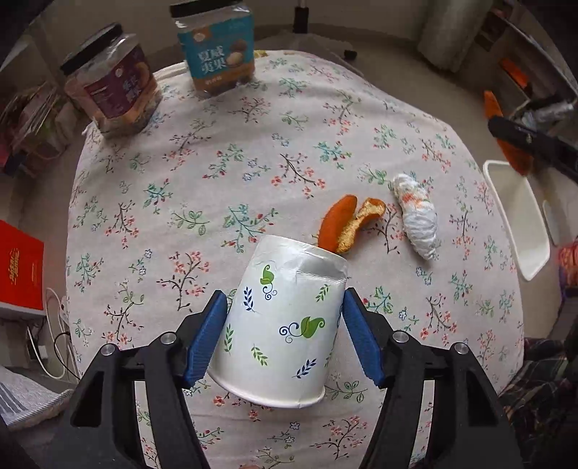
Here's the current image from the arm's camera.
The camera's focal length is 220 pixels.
Prompt: The floral tablecloth @ (216,180) to the paper cup @ (280,321), how far (centimeters)?
Response: 17.1

Prompt: The crumpled tissue @ (415,216) to the surface at (317,120), how far (centimeters)?
Response: 16.4

Prompt: The surface at (311,126) to the surface at (436,178), how far (centimeters)?
Response: 17.5

Prompt: The surface at (135,227) to the surface at (249,424), how far (centimeters)?
Response: 22.5

Prompt: The surface at (320,226) to the surface at (223,273), how far (centimeters)?
Response: 9.9

Prompt: Compute the depth of the crumpled tissue @ (415,216) in camera coordinates. Use centimeters.
Response: 18.5

Prompt: Is the camera more than 20 cm away from the paper cup @ (280,321)?
Response: no

